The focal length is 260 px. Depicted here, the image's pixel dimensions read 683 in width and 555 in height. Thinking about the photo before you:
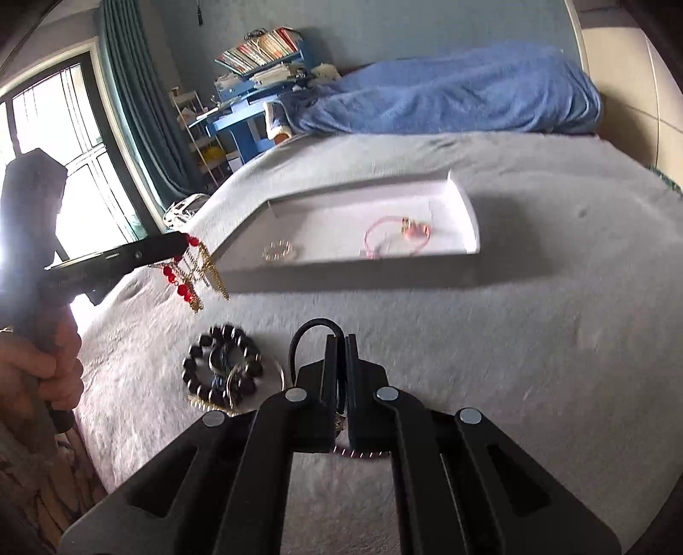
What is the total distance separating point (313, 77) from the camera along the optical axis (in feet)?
4.337

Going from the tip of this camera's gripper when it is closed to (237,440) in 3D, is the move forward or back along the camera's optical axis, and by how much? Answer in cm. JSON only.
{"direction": "back", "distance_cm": 6.6}

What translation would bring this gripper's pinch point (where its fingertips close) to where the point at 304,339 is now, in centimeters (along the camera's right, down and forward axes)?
(-2.8, 1.2, 8.0)

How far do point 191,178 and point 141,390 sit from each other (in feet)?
6.927

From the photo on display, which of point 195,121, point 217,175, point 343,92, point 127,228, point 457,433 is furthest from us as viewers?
point 217,175

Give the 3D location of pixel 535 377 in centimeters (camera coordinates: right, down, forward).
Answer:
(12.8, 6.3, 12.6)

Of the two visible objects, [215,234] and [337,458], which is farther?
[215,234]

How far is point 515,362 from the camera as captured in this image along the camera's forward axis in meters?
0.140

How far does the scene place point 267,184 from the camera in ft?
2.010

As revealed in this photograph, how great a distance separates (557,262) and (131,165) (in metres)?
2.332

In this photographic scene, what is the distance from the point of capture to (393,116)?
0.814 m

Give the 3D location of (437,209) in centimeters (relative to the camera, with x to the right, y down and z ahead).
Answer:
(12.5, -8.9, 30.6)

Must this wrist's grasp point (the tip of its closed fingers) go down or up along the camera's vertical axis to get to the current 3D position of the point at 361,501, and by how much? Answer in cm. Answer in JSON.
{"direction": "down", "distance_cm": 8.2}

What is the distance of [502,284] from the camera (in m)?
0.193

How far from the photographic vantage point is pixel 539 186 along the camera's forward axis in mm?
307

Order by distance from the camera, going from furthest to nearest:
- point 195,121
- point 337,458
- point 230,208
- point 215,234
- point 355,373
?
point 195,121
point 230,208
point 215,234
point 337,458
point 355,373

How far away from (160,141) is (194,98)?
21.69 inches

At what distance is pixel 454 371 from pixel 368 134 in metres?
0.946

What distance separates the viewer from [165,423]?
166 mm

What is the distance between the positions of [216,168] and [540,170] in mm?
2278

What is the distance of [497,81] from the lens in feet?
2.006

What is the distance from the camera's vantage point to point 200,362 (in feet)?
0.708

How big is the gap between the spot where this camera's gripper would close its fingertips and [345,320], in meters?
0.085

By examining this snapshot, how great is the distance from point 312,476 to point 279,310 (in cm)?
15.6

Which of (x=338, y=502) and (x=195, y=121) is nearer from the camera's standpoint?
(x=338, y=502)

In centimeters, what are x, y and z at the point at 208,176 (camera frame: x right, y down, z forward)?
(-111.4, -88.8, 193.3)

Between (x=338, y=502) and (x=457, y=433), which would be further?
(x=338, y=502)
